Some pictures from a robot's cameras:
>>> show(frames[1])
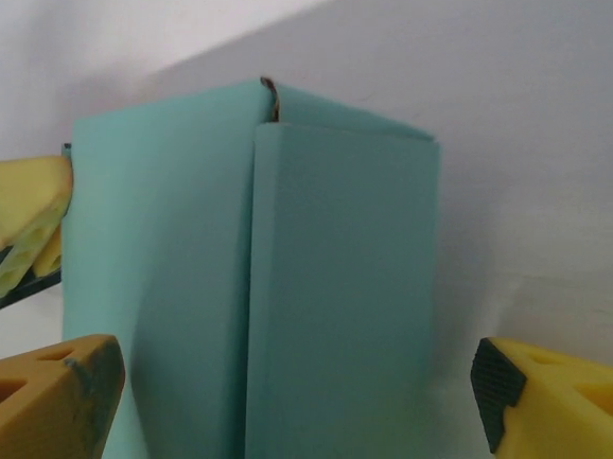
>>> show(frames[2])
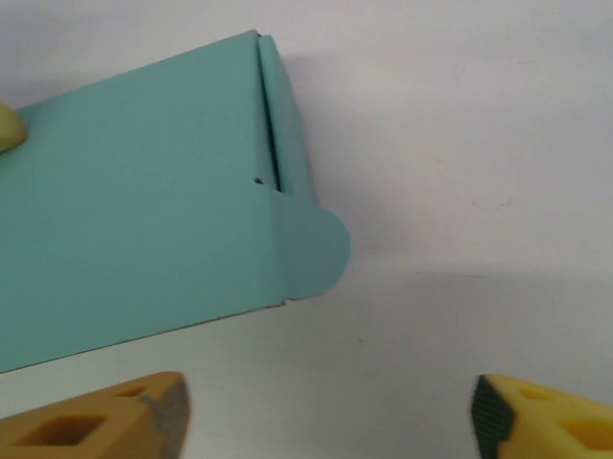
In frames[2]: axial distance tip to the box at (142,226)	0.066m
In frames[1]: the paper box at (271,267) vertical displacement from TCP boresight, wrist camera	0.034m up
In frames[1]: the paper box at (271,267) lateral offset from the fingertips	0.005m left
